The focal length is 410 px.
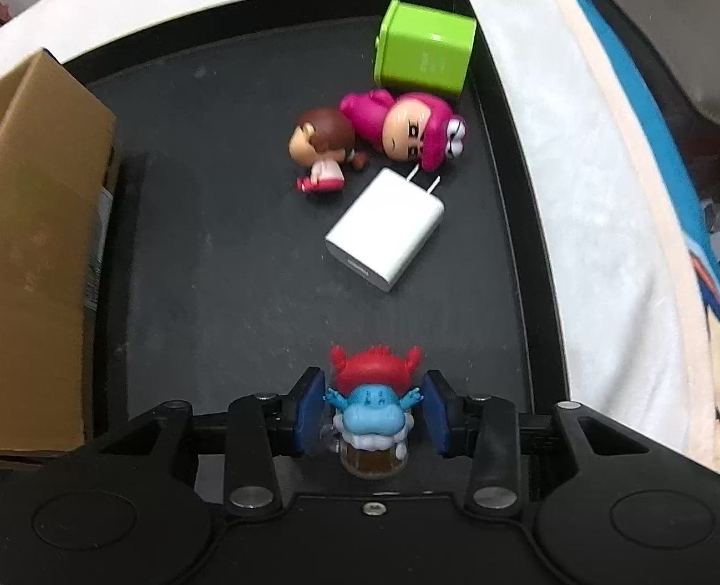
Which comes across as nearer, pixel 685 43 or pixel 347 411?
pixel 347 411

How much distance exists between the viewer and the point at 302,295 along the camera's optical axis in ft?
0.630

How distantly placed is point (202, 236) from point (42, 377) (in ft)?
0.360

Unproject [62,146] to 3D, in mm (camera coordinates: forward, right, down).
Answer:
(157, -148, -71)

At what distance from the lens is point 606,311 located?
0.562 feet

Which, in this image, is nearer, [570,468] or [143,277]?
[570,468]

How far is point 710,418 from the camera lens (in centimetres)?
14.8

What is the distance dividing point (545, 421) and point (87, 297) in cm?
20.5

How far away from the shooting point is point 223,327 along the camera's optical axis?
191mm

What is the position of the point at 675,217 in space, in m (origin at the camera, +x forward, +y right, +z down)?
(0.180, 0.176, -0.041)

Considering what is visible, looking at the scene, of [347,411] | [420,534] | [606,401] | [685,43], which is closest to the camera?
[420,534]

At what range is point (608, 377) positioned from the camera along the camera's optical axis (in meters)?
0.163

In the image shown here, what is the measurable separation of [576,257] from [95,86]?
0.364m

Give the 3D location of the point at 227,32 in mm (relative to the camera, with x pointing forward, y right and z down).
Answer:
(243, -97, -185)

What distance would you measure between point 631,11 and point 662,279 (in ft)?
0.982

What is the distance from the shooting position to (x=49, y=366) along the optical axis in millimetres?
143

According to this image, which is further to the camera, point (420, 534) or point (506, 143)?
point (506, 143)

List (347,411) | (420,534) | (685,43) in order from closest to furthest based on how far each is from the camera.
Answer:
(420,534)
(347,411)
(685,43)

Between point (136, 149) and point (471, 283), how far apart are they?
8.66 inches

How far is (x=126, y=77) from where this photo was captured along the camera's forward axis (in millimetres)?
254

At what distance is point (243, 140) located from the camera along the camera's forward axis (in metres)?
0.220

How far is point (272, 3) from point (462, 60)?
143mm

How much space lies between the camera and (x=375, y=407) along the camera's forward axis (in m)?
0.128
